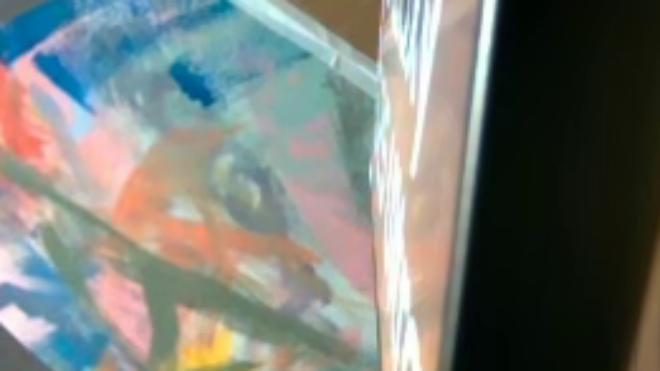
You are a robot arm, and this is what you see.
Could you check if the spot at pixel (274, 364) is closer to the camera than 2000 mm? yes
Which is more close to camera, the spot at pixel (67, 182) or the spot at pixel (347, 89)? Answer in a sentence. The spot at pixel (347, 89) is nearer the lens.
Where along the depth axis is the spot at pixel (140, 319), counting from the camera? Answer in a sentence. Its depth is about 1245 mm.
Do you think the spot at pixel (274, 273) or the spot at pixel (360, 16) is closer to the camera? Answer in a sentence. The spot at pixel (360, 16) is in front.
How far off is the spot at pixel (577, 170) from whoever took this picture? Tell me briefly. Roughly 46 mm.
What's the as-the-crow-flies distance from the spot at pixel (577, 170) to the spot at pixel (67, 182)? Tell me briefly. About 1098 mm.
